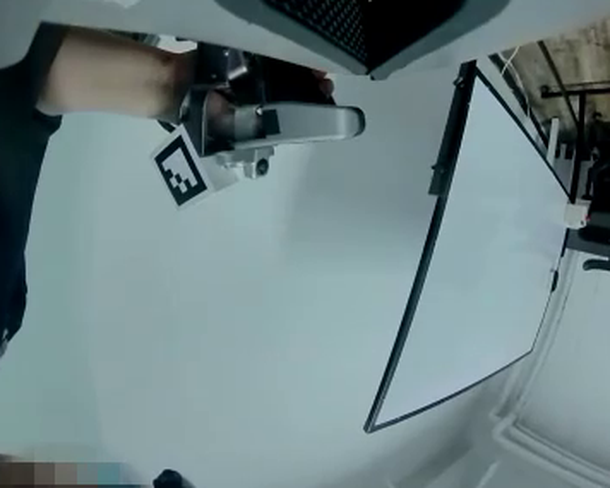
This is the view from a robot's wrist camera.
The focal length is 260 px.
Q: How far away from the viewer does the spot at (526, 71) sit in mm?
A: 1031 mm
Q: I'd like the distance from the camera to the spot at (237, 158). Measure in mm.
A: 252 mm
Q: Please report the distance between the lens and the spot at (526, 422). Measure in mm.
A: 1898 mm
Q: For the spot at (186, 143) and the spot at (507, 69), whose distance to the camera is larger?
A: the spot at (507, 69)
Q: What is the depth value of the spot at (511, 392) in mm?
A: 2128 mm
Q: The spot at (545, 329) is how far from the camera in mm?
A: 1894 mm
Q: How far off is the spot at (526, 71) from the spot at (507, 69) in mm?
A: 131 mm
